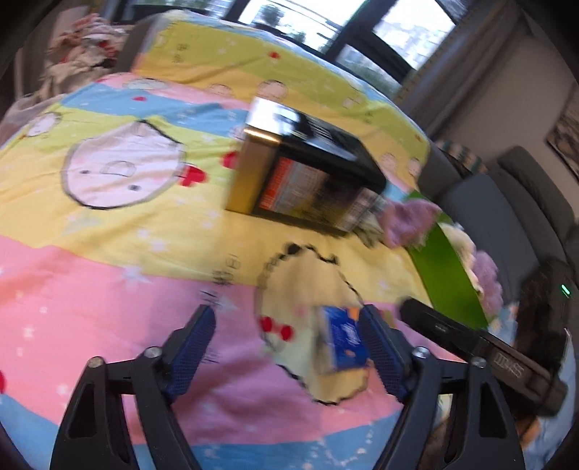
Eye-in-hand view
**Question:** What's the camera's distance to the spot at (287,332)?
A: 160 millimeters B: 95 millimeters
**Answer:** A

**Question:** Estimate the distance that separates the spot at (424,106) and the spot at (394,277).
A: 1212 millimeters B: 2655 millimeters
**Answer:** A

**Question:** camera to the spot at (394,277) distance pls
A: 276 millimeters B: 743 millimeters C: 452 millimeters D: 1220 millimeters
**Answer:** A

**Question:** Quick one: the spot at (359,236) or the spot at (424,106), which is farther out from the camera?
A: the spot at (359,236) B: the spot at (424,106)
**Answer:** B

